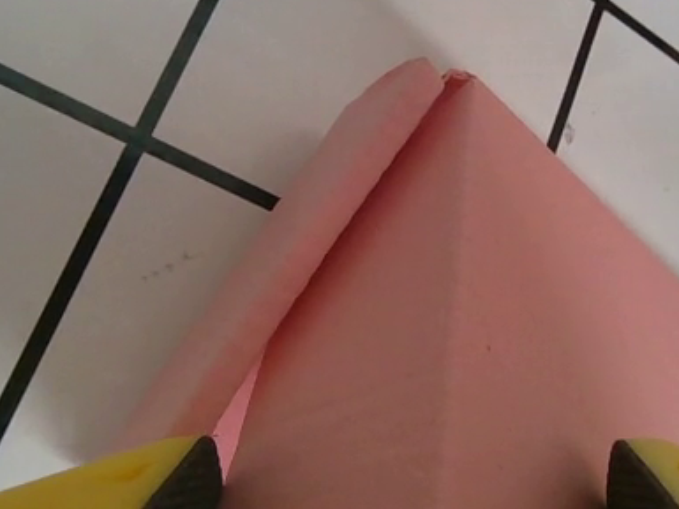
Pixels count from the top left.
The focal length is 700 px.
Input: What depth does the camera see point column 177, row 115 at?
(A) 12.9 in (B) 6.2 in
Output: B
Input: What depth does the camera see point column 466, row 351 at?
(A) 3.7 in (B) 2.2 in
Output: A
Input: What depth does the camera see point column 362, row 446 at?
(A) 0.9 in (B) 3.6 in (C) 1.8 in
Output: B
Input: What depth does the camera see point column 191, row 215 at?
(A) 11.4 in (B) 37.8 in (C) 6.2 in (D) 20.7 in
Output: C
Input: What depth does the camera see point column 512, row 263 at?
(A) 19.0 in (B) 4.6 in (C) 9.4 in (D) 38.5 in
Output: B
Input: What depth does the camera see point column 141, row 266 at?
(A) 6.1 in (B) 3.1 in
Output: A
